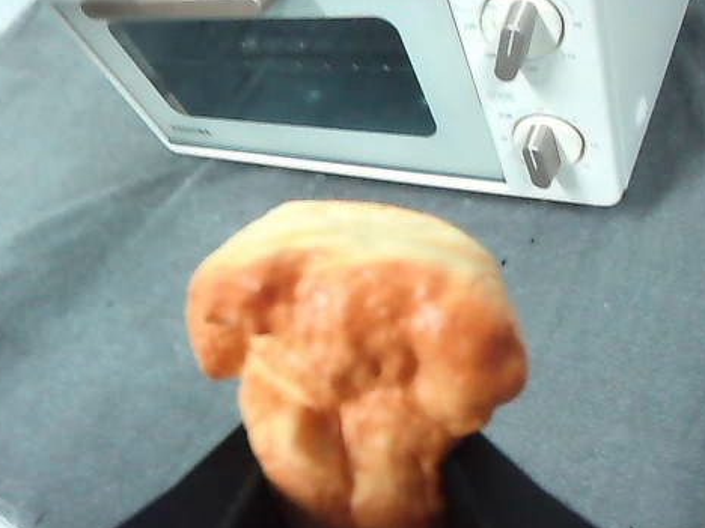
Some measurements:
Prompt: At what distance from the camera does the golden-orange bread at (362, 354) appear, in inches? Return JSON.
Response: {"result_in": 3}

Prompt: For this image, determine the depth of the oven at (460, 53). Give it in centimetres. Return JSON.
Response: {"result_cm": 33}

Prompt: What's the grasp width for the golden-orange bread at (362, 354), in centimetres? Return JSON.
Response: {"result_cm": 4}

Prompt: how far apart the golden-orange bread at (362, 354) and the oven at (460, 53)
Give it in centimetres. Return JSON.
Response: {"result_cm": 27}

